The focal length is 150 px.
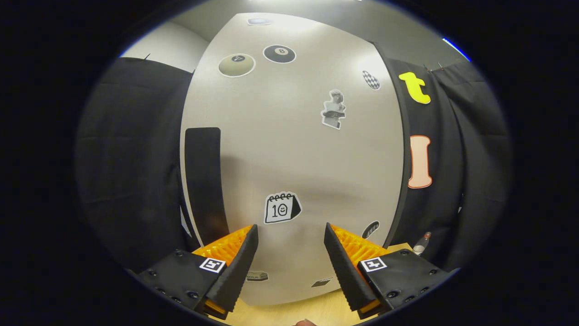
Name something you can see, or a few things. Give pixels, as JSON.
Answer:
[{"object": "shut pale shoe cabinet door", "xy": [290, 148]}, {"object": "black handle strip", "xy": [204, 180]}, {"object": "eight-ball sticker", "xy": [279, 54]}, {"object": "calendar sticker", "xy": [282, 207]}]

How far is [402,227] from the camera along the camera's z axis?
0.552 meters

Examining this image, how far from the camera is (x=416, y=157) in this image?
537 millimetres

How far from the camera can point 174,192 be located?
0.743 meters

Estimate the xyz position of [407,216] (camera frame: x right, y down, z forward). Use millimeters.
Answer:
(611, 309, 546)

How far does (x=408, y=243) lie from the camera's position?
535 mm

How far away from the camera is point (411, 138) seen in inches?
21.54

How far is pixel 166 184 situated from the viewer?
0.693 m

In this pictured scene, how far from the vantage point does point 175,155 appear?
0.773 metres

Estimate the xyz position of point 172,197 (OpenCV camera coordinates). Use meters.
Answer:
(-0.758, 0.245, 0.723)

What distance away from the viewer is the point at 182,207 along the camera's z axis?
0.784 metres
